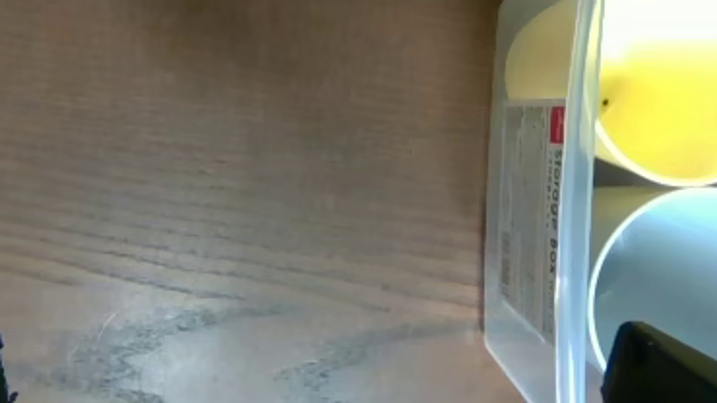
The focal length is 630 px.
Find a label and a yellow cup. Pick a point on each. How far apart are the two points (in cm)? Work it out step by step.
Label: at (531, 144), depth ≈ 23.5 cm
Yellow cup: at (704, 18), depth ≈ 22.3 cm
Offset across the image ≈ 7.3 cm
Depth offset = 23.5 - 22.3 = 1.2 cm
Distance = √(offset across the image² + depth offset²) = √(7.3² + 1.2²) = 7.4 cm
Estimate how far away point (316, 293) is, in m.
0.280
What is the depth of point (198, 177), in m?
0.274
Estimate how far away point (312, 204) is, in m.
0.278
